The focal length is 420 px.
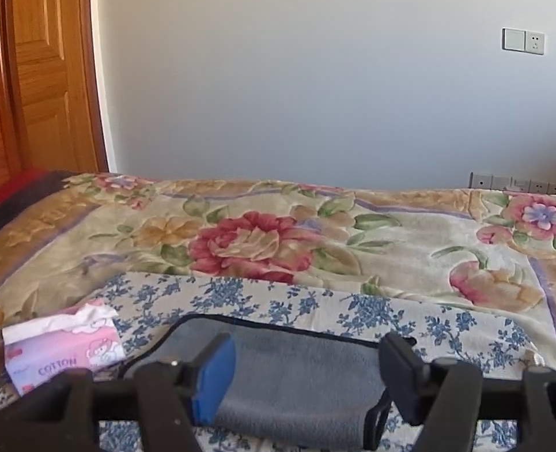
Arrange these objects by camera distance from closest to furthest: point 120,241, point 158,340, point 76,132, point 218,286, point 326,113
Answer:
point 158,340
point 218,286
point 120,241
point 326,113
point 76,132

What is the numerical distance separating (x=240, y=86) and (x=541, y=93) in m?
1.251

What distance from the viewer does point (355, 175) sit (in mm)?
1790

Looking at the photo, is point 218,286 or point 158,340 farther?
point 218,286

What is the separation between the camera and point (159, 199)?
108.3 cm

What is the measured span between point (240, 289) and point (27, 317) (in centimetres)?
38.6

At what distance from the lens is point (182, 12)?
5.628ft

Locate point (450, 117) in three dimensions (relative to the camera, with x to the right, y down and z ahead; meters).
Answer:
(0.675, -0.435, 1.553)

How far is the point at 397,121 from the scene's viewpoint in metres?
1.634

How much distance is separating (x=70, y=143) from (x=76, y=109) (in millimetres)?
167

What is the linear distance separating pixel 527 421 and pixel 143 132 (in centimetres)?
216.5

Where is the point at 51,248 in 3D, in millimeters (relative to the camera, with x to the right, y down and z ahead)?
(-486, 44, 823)

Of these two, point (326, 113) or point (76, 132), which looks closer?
point (326, 113)

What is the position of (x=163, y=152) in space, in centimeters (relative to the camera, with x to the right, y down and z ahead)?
(-57.0, -36.5, 204.9)

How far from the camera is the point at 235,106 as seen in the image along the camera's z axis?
183.4 cm

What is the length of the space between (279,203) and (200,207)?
19.3 cm

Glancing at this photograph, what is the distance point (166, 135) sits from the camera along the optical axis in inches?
78.93

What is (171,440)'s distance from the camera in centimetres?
6.3

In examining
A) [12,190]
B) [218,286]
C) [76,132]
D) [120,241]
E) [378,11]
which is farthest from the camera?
[76,132]

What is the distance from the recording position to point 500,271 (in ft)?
2.221

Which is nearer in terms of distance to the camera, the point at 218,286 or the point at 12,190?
the point at 218,286

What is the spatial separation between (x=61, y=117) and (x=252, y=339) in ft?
5.633

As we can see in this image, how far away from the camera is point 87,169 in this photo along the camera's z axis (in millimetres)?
1994
